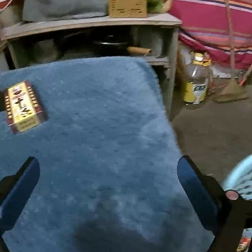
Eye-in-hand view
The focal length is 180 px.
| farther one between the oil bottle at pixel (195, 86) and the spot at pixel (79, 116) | oil bottle at pixel (195, 86) |
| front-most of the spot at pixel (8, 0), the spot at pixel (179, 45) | spot at pixel (8, 0) |
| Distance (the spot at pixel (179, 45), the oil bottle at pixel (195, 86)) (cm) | 30.5 |
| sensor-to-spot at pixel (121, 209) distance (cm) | 17.0 |
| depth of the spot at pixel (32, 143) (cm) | 23.5 |
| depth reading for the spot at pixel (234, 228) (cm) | 5.3 |
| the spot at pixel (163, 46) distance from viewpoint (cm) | 73.4 |
